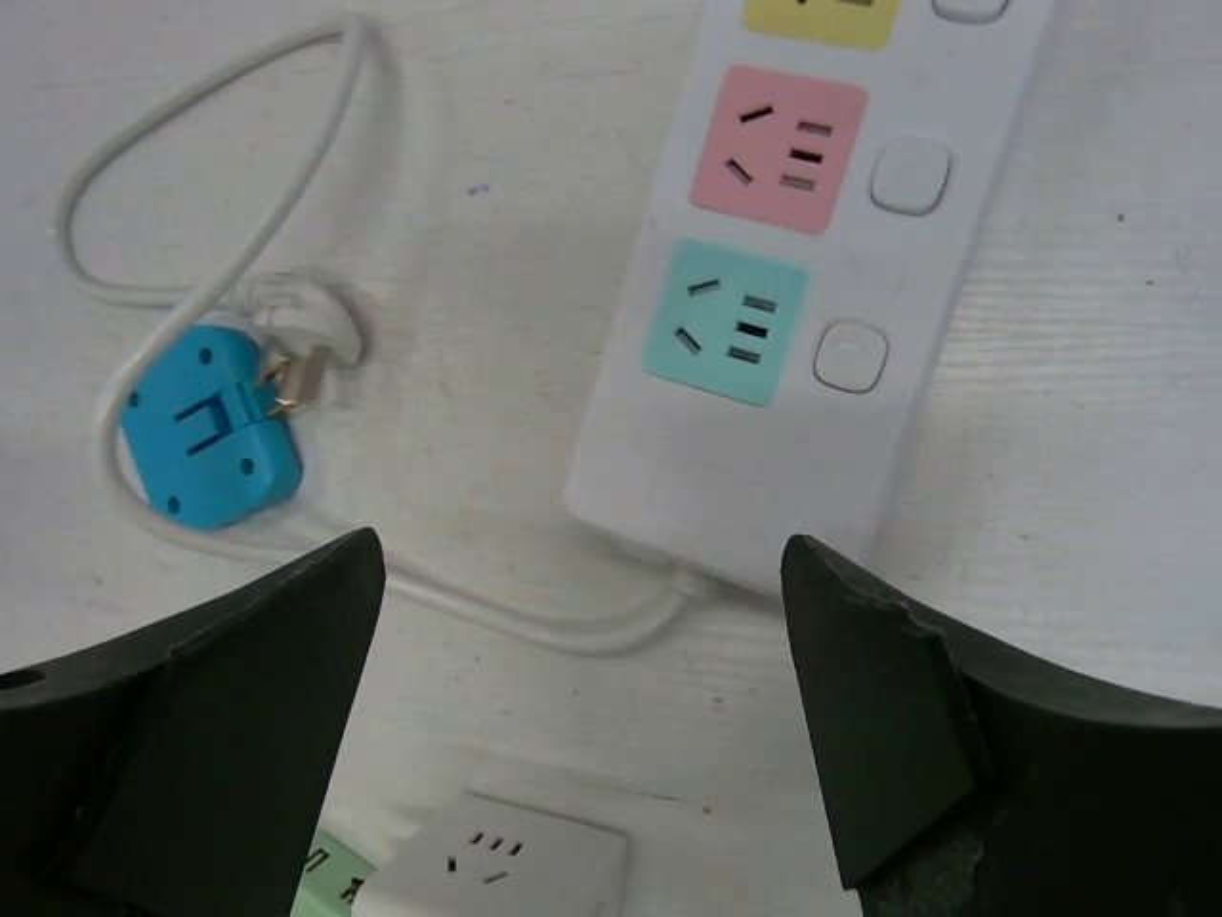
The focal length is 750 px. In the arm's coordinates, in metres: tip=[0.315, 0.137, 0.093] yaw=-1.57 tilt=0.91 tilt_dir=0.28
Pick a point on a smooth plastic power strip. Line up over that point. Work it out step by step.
Smooth plastic power strip: at (842, 128)
Where the gripper would land: (645, 531)
Error right in the picture: about 0.047 m
Error up in the picture: about 0.095 m
Picture right, in the arm's axes = (cos(yaw), sin(yaw)) = (cos(-1.57), sin(-1.57)) = (0.001, -1.000)
Picture up, in the arm's axes = (-sin(yaw), cos(yaw)) = (1.000, 0.001)
Move = error right * picture right + error up * picture up = 0.047 * (0.001, -1.000) + 0.095 * (1.000, 0.001) = (0.095, -0.047) m
Target = tip + move = (0.315, 0.137) + (0.095, -0.047) = (0.410, 0.090) m
Distance to move = sqrt(0.095^2 + (-0.047)^2) = 0.106 m
Lined up to begin with (within 0.02 m)? 0.106 >= 0.02, so no
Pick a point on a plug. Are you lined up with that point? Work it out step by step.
Plug: at (489, 858)
Where the gripper would land: (645, 531)
Error right in the picture: about -0.047 m
Error up in the picture: about -0.096 m
Picture right, in the arm's axes = (cos(yaw), sin(yaw)) = (cos(-1.57), sin(-1.57)) = (0.001, -1.000)
Picture up, in the arm's axes = (-sin(yaw), cos(yaw)) = (1.000, 0.001)
Move = error right * picture right + error up * picture up = -0.047 * (0.001, -1.000) + (-0.096) * (1.000, 0.001) = (-0.096, 0.047) m
Target = tip + move = (0.315, 0.137) + (-0.096, 0.047) = (0.219, 0.184) m
Distance to move = sqrt((-0.096)^2 + 0.047^2) = 0.107 m
Lined up (within 0.02 m)? 0.107 >= 0.02, so no
